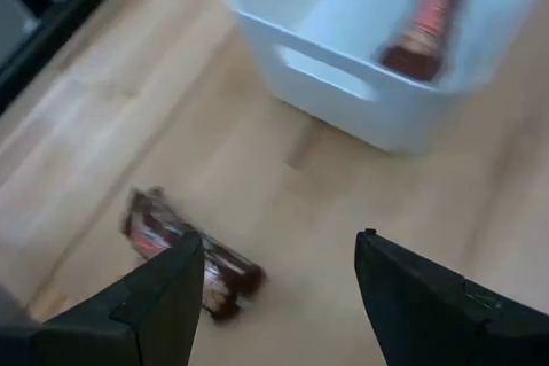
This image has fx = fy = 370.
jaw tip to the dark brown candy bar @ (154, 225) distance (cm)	13.2
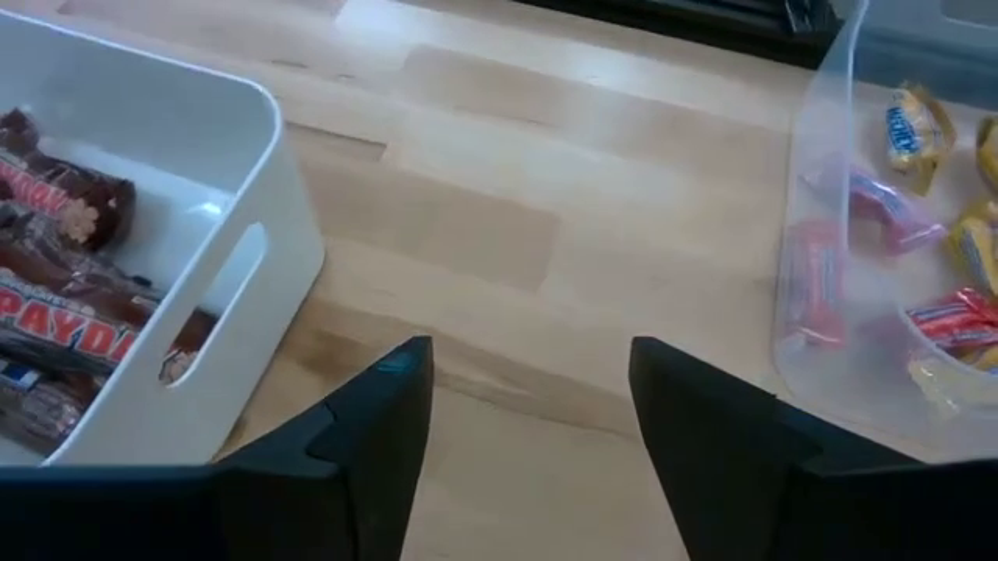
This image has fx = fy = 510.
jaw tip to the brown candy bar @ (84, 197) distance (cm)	21.4
